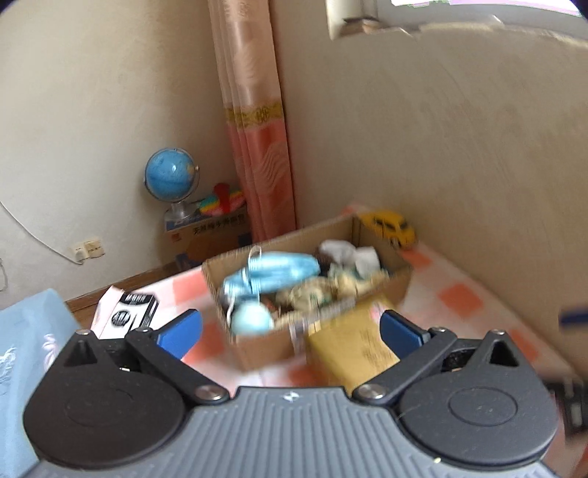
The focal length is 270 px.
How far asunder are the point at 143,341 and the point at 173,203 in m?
1.052

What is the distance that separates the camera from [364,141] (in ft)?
1.656

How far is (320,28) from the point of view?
46.2 centimetres

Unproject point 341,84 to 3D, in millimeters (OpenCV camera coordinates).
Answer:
(106, -342, 494)

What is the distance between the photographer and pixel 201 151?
1.096 m

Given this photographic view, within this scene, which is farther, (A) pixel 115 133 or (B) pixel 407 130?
(A) pixel 115 133

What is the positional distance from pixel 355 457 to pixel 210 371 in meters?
0.288

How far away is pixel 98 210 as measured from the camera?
99.1cm

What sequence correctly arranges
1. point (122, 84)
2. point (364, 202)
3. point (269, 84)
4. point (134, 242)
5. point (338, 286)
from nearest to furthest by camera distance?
point (338, 286) < point (364, 202) < point (269, 84) < point (122, 84) < point (134, 242)

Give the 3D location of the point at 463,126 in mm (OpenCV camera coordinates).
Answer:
(235, -164, 291)

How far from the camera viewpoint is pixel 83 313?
1108 millimetres

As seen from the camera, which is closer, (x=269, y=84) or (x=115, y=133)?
(x=269, y=84)

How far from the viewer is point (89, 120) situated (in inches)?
31.48

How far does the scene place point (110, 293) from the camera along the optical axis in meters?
0.434

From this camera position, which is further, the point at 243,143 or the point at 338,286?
the point at 243,143

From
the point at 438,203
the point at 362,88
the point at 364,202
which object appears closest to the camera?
the point at 438,203

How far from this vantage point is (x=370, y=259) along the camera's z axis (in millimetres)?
346

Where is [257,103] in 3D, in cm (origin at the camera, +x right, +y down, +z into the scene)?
(-9.7, -41.4, 70.6)

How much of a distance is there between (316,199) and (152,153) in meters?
0.737

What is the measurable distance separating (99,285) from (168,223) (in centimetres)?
57.9

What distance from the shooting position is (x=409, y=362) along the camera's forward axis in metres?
0.072

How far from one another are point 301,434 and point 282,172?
0.865 meters

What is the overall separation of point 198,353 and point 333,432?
303 millimetres
